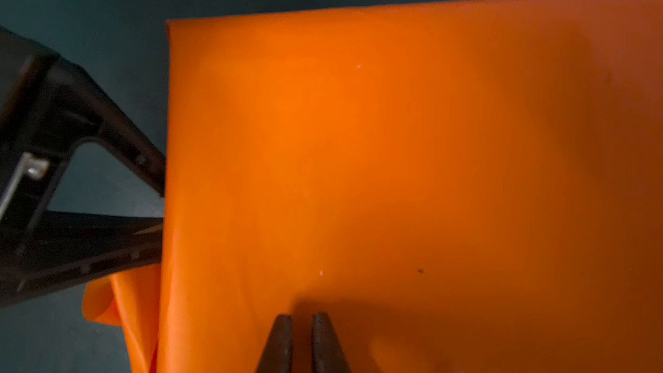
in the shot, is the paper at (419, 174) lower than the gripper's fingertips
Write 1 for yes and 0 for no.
0.
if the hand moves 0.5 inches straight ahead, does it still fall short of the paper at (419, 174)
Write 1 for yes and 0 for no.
1
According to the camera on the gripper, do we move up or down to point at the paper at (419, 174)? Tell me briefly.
Up in the wrist-cam view.
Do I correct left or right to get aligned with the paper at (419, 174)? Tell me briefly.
Right, I think.
